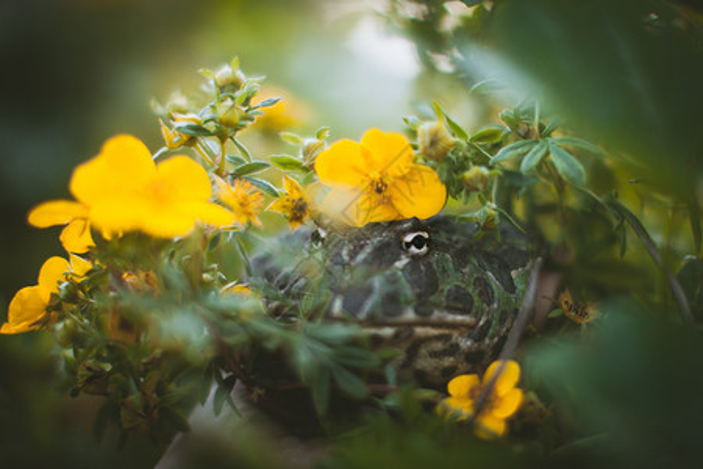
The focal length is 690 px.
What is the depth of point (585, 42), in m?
0.140
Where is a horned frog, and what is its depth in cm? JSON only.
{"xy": [410, 288], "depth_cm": 14.9}
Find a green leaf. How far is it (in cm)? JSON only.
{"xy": [575, 144], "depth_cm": 15.1}
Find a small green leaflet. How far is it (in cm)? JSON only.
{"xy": [513, 150], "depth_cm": 15.2}
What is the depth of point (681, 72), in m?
0.137
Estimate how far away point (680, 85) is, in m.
0.136
